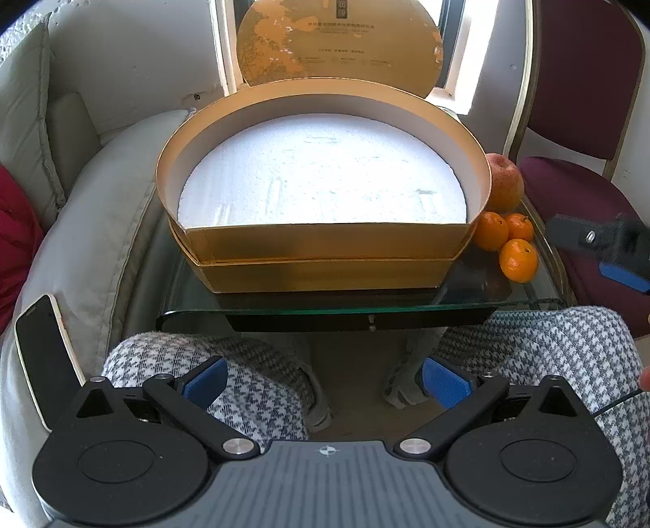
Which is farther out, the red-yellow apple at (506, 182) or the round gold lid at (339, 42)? the round gold lid
